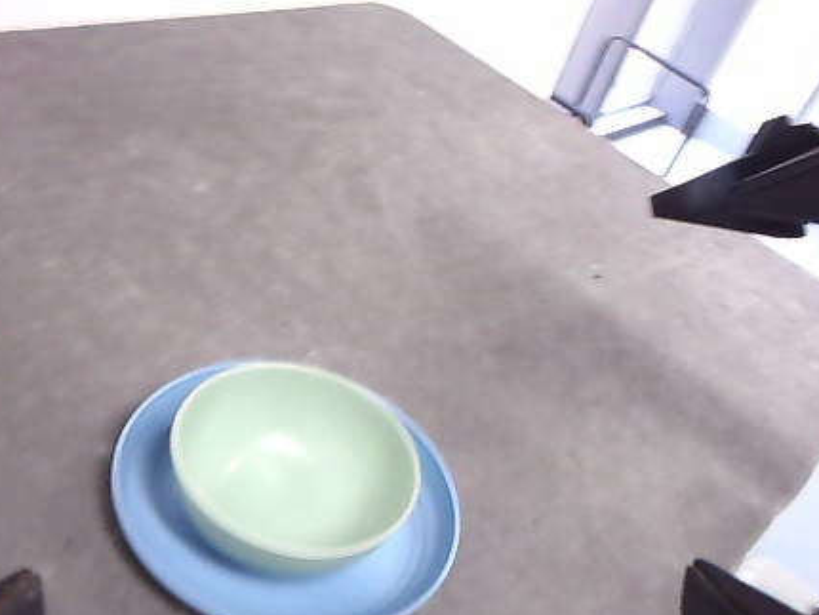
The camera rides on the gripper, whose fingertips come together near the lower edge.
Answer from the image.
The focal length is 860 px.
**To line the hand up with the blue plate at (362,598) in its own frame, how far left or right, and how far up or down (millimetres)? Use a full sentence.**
The gripper should go 3 mm to the left and 204 mm down.

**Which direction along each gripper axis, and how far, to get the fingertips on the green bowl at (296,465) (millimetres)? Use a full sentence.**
Move the gripper 44 mm to the left, 159 mm down and 365 mm forward.

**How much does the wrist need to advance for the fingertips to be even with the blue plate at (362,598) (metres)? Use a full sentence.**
For the fingertips to be even with the blue plate at (362,598), the arm must advance 0.294 m.

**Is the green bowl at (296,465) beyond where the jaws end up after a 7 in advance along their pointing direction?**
Yes

